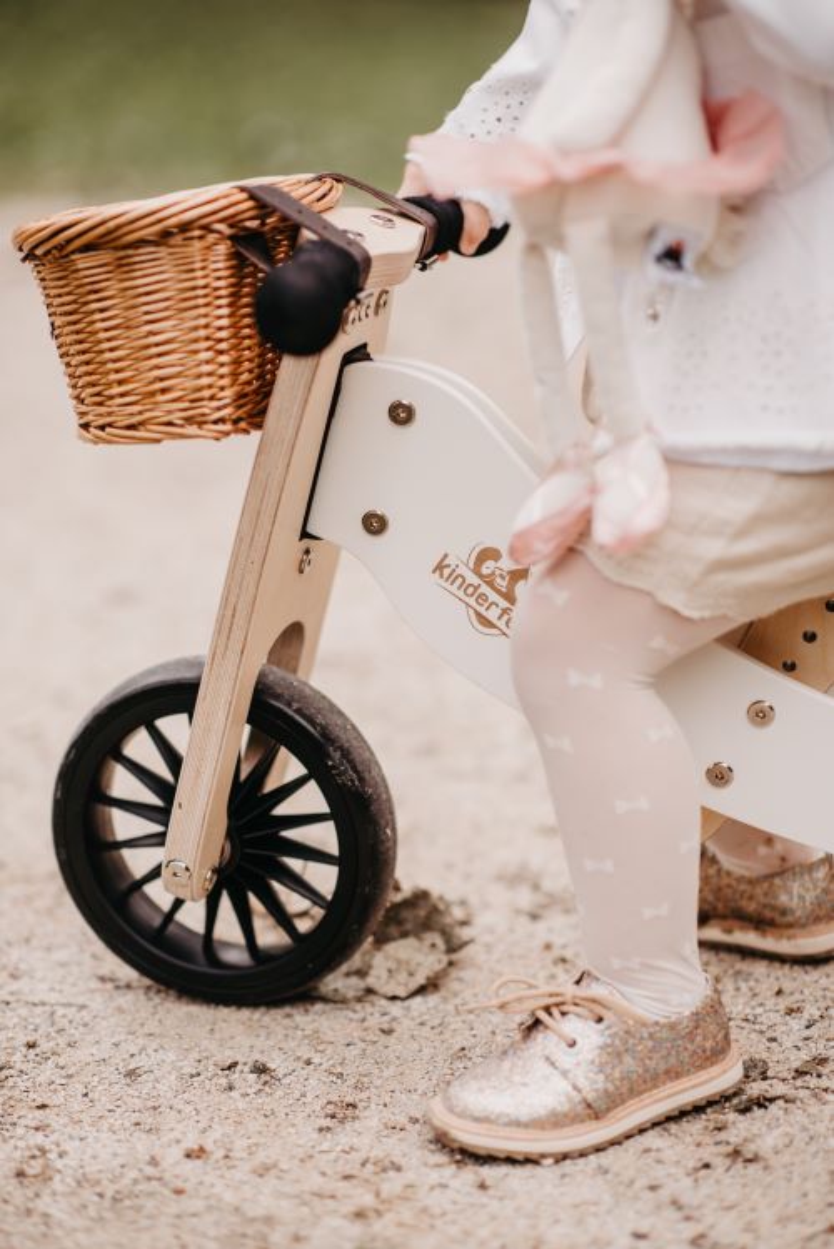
Input: Which is at less depth: the gold glitter shoe seen at (582, 1073) or the spot at (718, 899)?
A. the spot at (718, 899)
B. the gold glitter shoe seen at (582, 1073)
Output: B
Input: Estimate, in the real 3D scene, the distance from the gold glitter shoe seen at (582, 1073) to the wicker basket seen at (164, 309).
A. 0.10 m
B. 0.21 m
C. 0.44 m
Output: C
Input: Distance from camera to the spot at (199, 242): does it exceed 0.85 m?
A. No
B. Yes
Output: B
Input: Estimate depth: the wicker basket.
A. 5.49 m
B. 2.57 m
C. 11.72 m
D. 1.21 m
Output: D
Input: Roughly how far is the spot at (244, 864) from the spot at (718, 899) in the actual scene?
A. 0.17 m
B. 0.29 m
Output: B
Input: Determine whether the spot at (105, 284) is located at a distance greater than 2 m from the camera.
A. No
B. Yes
Output: A
Input: From the camera, how far is the spot at (244, 864)?
A. 0.89 m
B. 2.15 m
C. 1.38 m
Output: C
